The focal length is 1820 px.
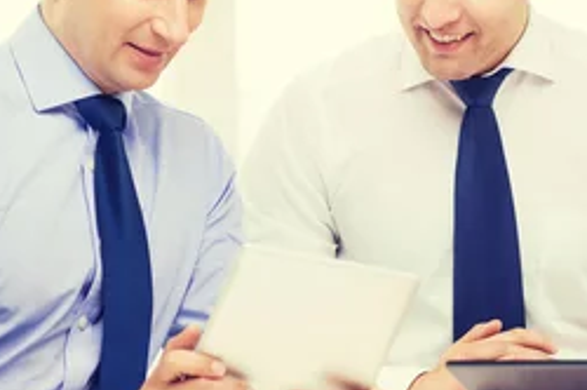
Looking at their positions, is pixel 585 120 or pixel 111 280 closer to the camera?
pixel 111 280

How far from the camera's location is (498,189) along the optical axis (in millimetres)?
3295

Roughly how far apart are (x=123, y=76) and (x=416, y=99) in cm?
83

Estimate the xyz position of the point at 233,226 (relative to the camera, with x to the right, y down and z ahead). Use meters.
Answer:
(-0.10, 0.05, 2.98)

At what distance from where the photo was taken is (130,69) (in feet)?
8.99

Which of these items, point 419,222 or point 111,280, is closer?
point 111,280

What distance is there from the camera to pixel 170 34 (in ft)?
8.98

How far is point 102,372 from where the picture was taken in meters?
2.74

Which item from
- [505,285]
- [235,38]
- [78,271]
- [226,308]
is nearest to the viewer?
[226,308]

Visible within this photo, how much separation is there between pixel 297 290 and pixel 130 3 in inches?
30.3

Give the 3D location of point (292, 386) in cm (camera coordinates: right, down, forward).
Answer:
(0, 24, 232)

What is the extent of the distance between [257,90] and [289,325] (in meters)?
2.77

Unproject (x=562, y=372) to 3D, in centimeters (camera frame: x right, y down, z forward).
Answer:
(31, 20, 209)

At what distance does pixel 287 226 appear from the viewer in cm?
342

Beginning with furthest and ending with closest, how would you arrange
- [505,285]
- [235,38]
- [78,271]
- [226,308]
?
[235,38] > [505,285] > [78,271] > [226,308]

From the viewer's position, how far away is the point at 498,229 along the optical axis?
129 inches

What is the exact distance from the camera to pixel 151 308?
277 centimetres

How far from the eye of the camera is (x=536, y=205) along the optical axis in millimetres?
3378

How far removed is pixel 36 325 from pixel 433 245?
0.91 meters

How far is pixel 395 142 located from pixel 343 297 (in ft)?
4.28

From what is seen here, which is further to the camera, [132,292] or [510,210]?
[510,210]

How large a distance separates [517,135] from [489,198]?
184 millimetres

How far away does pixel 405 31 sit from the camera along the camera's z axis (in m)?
3.37
